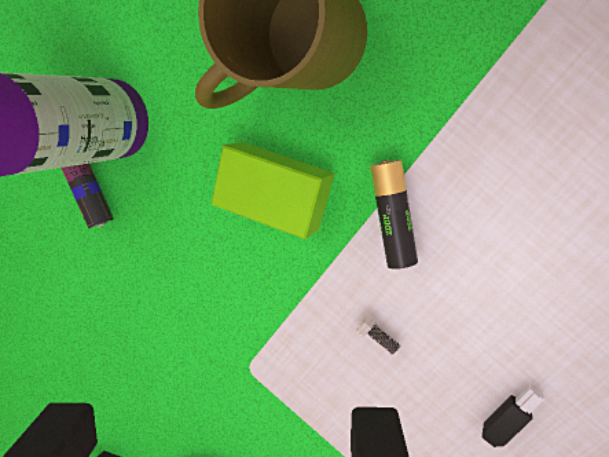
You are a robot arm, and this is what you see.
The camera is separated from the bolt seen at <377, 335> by thirty-eight centimetres.
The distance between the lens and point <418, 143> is thirty-six centimetres.
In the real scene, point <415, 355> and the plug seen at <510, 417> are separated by eight centimetres, point to point.
